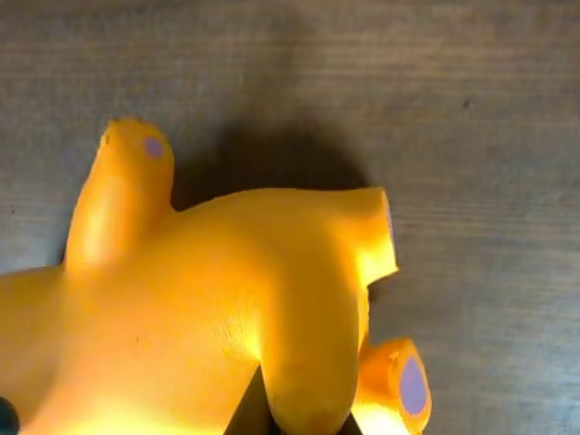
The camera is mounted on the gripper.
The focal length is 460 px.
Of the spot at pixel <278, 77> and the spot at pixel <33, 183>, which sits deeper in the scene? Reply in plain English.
In this photo, of the spot at pixel <278, 77> and the spot at pixel <33, 183>, the more distant one is the spot at pixel <33, 183>.
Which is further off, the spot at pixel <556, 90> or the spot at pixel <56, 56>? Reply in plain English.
Given the spot at pixel <556, 90> and the spot at pixel <56, 56>, the farther one from the lens is the spot at pixel <56, 56>.
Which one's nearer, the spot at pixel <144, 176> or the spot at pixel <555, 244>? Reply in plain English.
Weighing the spot at pixel <144, 176> against the spot at pixel <555, 244> for camera distance, the nearer is the spot at pixel <144, 176>.
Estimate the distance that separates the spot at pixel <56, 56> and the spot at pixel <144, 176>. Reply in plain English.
The distance separating the spot at pixel <56, 56> and the spot at pixel <144, 176> is roughly 0.072m.
